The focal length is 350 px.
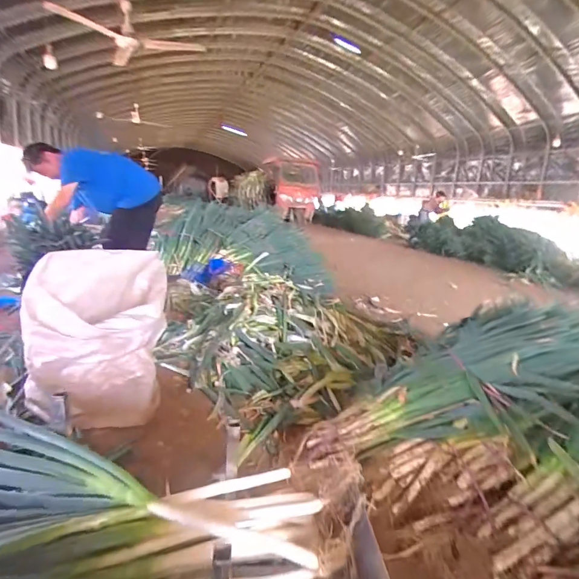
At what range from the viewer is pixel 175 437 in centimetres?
129.1

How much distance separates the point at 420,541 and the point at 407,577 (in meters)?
0.087

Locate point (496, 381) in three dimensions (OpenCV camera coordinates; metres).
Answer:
(0.596, 0.264, 1.010)

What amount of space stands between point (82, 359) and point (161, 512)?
0.750 meters

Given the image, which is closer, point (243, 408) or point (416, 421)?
point (416, 421)

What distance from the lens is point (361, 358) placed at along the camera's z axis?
1781 mm

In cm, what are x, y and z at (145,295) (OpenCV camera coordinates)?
(-58.5, 2.6, 143.0)

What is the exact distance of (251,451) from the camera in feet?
4.125

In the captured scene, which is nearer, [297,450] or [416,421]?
[416,421]

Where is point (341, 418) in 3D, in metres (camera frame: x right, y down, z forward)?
(0.178, 0.445, 1.210)

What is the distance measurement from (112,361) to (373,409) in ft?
2.999

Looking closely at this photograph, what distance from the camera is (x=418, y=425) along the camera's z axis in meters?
1.075

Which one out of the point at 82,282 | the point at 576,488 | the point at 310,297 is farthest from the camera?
the point at 310,297

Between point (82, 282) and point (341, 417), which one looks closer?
point (341, 417)

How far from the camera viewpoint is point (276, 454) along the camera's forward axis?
4.066 ft

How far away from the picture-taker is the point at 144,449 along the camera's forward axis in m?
1.232

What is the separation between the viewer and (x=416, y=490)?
3.257 ft

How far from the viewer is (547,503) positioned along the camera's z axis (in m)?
0.853

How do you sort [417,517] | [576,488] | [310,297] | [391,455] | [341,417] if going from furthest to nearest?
[310,297]
[341,417]
[391,455]
[417,517]
[576,488]

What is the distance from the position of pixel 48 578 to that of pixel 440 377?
1019 mm

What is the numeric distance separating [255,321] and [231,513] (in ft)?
4.049

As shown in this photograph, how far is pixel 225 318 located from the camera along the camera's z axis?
1915mm

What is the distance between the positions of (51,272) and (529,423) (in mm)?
1684
